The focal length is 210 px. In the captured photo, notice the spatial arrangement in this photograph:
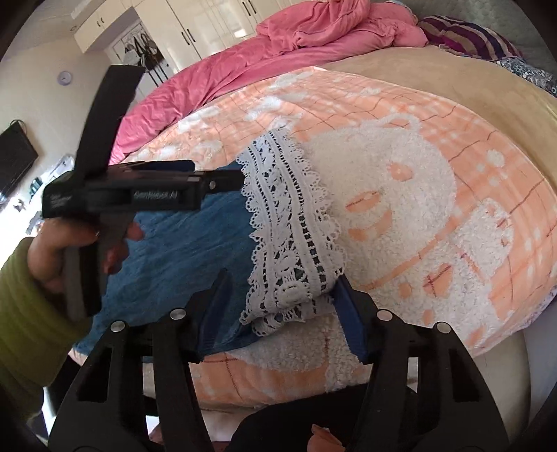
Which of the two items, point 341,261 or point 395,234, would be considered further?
point 395,234

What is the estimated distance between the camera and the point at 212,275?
0.160m

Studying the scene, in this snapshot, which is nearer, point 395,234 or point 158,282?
point 395,234

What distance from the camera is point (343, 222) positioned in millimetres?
147

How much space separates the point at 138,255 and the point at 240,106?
0.427 m

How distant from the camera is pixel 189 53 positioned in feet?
6.036

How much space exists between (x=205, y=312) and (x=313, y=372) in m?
0.081

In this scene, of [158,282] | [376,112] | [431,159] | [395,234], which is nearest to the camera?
[395,234]

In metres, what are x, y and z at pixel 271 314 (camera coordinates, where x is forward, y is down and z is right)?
(0.114, 0.052, -0.004)

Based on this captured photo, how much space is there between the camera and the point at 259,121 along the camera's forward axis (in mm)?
353

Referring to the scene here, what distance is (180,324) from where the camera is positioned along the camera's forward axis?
0.066 meters

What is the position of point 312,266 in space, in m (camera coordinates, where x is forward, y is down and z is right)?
(0.103, 0.022, 0.017)

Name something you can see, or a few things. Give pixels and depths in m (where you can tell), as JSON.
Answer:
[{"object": "orange-and-white blanket", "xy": [418, 195], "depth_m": 0.137}, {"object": "green sleeve", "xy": [21, 306]}, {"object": "wide white lace hem", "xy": [296, 223]}]

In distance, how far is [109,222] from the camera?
118 mm

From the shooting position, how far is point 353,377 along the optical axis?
9.6 cm

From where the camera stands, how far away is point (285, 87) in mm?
455

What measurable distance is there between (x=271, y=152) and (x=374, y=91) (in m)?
0.236

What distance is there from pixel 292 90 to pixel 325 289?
0.453 m
